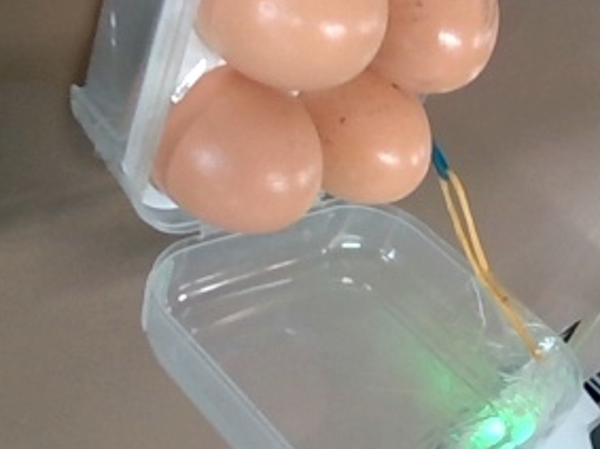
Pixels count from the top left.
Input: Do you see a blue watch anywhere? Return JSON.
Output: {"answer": false}
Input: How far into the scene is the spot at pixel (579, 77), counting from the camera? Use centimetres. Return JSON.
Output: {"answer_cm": 43.3}
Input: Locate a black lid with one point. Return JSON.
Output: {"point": null}
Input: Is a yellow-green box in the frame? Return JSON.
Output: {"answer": false}
